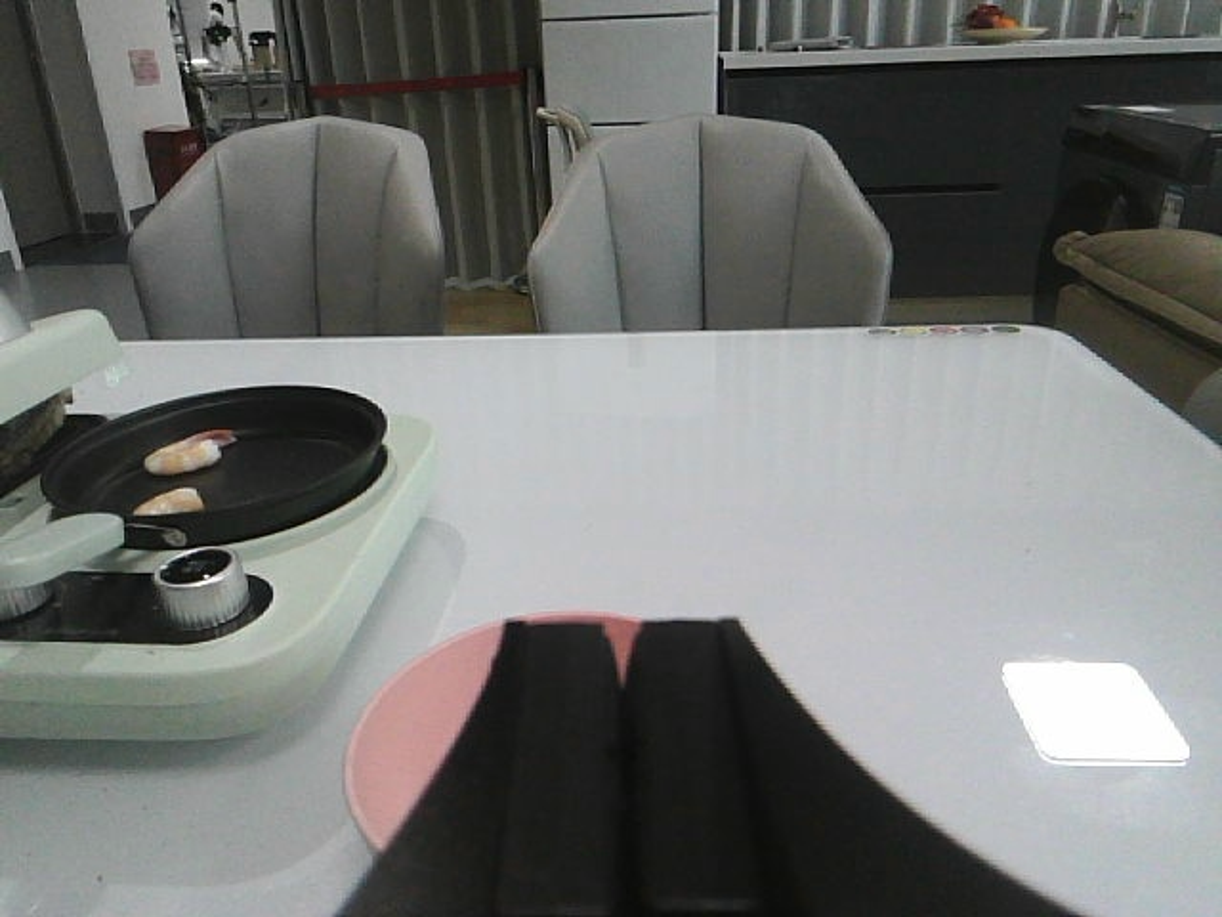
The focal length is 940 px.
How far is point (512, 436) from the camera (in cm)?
69.9
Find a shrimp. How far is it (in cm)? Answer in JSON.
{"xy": [193, 453], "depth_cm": 52.3}
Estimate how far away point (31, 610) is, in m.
0.38
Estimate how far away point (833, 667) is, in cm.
43.0
